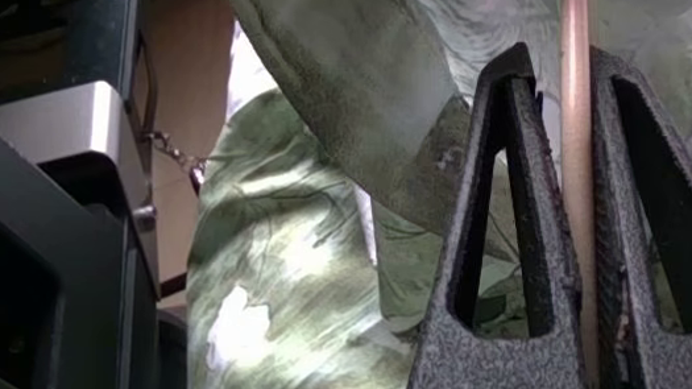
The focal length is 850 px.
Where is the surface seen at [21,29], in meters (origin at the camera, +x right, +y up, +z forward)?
(-0.225, 0.118, 0.632)

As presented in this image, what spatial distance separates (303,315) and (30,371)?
13.6cm

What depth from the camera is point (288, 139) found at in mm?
439

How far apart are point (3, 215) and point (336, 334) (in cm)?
16.0

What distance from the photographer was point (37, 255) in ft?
1.39

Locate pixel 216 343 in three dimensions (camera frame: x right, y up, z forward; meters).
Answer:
(-0.057, -0.067, 0.410)

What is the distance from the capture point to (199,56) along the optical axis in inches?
66.64

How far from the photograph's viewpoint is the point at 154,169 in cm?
59.0

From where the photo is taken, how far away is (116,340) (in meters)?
0.47

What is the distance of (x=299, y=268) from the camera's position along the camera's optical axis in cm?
39.6

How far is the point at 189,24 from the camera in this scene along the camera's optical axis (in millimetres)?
1766

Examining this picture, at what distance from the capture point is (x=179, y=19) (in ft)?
5.87

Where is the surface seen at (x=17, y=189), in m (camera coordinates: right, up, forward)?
(-0.148, 0.004, 0.421)

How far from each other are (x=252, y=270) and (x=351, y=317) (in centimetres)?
7.6

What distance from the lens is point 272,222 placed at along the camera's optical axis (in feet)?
1.40
